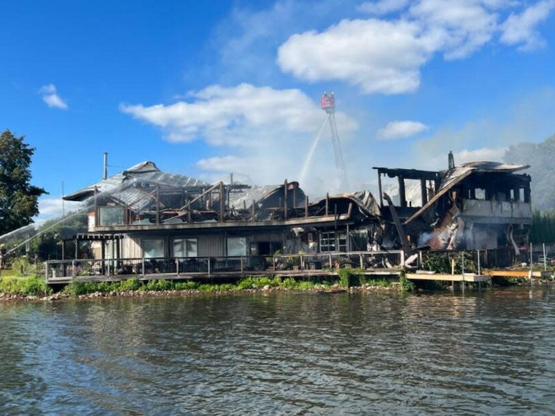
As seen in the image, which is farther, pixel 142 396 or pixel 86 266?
pixel 86 266

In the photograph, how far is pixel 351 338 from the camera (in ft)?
52.2

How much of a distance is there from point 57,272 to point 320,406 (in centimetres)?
2960

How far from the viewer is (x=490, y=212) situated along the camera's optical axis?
36028mm

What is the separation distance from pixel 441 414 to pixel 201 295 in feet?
78.7

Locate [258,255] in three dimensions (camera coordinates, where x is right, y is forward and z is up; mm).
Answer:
(-1321, 35655, -3424)

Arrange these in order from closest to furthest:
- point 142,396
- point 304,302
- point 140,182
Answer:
point 142,396
point 304,302
point 140,182

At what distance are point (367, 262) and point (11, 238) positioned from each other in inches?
1321

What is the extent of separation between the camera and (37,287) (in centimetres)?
3409

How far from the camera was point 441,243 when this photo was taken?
115 ft

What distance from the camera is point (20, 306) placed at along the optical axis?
97.5ft

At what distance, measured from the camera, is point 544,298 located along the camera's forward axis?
23582 mm

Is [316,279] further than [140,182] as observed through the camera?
No

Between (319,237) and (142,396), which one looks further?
(319,237)

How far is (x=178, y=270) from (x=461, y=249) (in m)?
19.9

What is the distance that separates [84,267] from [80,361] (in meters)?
21.7

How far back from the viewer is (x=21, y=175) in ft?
171

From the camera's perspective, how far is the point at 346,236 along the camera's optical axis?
114ft

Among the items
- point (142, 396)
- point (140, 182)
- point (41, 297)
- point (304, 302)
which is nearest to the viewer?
point (142, 396)

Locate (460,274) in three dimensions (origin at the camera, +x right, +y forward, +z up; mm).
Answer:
(10742, 28164, -3926)

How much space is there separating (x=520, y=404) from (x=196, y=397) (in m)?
6.55

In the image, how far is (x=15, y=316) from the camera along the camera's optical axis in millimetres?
25240

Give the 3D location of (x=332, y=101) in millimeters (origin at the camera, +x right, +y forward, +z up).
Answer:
(6865, 61716, 13207)
